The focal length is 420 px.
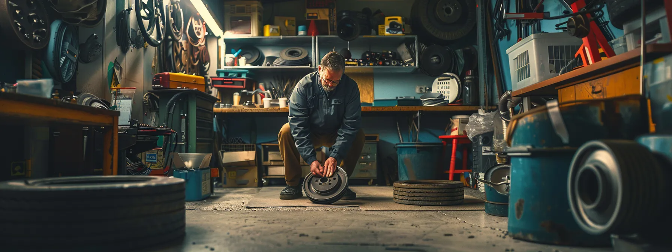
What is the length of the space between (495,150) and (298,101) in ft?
6.40

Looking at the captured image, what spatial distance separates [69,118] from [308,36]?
3820 millimetres

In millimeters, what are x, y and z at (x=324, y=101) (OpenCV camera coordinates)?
(-94, -196, 3383)

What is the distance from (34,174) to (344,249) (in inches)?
81.6

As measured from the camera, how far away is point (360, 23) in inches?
225

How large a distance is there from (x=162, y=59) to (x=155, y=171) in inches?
71.7

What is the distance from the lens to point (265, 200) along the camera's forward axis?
332 centimetres

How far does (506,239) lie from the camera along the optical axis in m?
1.70

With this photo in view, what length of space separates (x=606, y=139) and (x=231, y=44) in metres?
5.22

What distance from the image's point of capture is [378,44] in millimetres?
5914

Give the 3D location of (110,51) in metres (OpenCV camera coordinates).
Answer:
(-1.95, -0.64, 3.66)

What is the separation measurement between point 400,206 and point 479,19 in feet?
11.5

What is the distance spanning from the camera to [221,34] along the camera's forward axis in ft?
19.1

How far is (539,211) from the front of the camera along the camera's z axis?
1588 millimetres

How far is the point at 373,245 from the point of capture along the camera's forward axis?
1.61m

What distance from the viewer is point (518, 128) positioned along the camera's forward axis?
172 centimetres

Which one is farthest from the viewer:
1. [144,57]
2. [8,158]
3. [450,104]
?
[450,104]

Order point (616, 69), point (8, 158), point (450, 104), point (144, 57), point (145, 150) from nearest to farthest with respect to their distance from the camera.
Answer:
point (616, 69) < point (8, 158) < point (145, 150) < point (144, 57) < point (450, 104)

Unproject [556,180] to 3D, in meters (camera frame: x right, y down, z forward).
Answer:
(0.81, 0.20, 1.54)

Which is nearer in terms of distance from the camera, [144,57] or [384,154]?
[144,57]

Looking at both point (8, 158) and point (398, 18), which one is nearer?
point (8, 158)

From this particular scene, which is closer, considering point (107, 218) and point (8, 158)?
point (107, 218)

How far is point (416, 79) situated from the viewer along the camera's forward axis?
5.92 meters
